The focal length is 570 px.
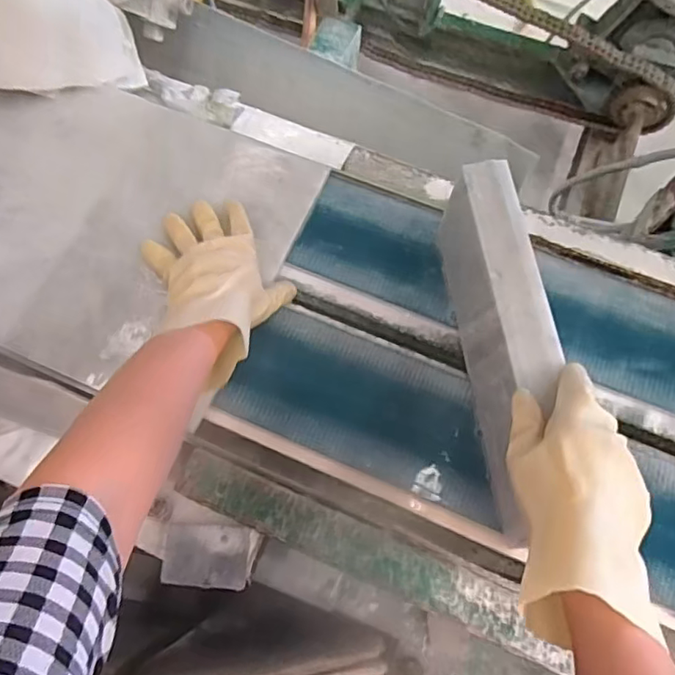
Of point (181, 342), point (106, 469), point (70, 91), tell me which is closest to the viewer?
point (106, 469)

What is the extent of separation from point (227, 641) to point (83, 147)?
3.025 ft

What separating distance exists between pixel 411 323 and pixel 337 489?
6.75 inches

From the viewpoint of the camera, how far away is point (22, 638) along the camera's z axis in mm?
201

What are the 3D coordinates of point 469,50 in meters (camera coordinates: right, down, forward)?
(0.355, -0.771, 1.548)

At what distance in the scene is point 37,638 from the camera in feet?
0.670

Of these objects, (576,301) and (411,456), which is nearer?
(411,456)

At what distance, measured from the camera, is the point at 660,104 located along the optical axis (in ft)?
3.971

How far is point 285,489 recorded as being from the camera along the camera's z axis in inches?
18.64

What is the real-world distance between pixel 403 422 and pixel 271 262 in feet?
0.653

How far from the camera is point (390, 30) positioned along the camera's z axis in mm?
1621

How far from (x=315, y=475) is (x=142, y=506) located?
19.1cm

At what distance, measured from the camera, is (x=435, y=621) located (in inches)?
28.82

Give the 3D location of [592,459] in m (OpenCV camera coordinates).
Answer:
(0.153, 0.073, 0.345)

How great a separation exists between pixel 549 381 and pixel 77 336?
39.9 cm

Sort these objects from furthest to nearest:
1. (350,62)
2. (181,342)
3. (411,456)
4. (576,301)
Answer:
(350,62) > (576,301) > (411,456) > (181,342)

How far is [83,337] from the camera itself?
0.504m

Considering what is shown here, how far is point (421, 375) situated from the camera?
51.8 cm

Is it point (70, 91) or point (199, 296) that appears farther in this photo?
point (70, 91)

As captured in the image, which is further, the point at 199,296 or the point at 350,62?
the point at 350,62

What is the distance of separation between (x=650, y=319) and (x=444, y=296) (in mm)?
196

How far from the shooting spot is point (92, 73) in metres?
0.620

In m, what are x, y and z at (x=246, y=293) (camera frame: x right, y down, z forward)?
(-0.076, -0.037, 0.464)
